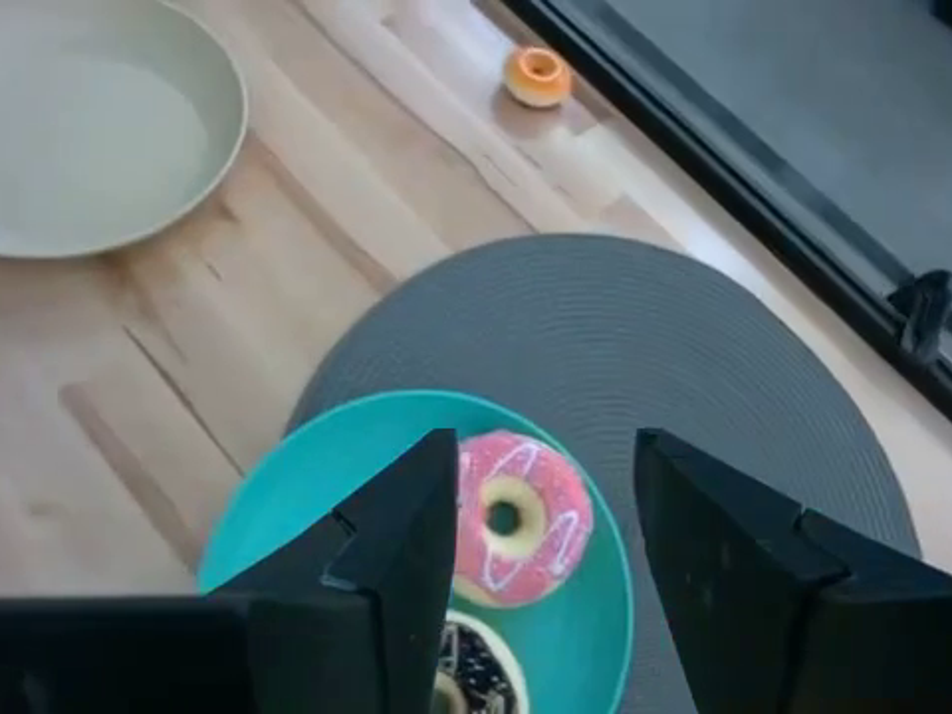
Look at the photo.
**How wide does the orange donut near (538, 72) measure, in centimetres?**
Looks like 4.9 cm.

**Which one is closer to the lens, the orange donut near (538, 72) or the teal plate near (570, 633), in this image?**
Looks like the teal plate.

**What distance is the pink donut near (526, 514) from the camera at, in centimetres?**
The depth is 30.8 cm.

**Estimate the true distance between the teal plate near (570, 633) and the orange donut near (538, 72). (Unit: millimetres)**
Looks like 372 mm.

